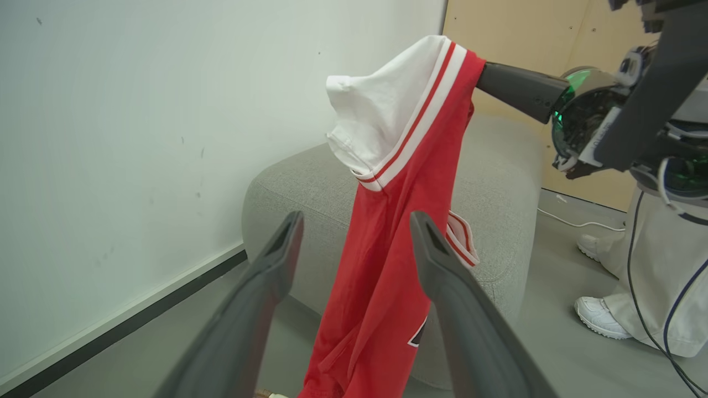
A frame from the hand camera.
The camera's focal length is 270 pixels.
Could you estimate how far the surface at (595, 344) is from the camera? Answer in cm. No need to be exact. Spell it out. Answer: sixty-two centimetres
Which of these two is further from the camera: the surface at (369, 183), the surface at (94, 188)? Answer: the surface at (94, 188)
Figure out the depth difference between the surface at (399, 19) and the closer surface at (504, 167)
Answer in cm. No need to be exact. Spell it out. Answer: thirty-eight centimetres
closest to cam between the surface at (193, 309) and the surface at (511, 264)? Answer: the surface at (511, 264)
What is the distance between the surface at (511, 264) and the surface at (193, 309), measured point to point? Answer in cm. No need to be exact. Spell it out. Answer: sixty-seven centimetres
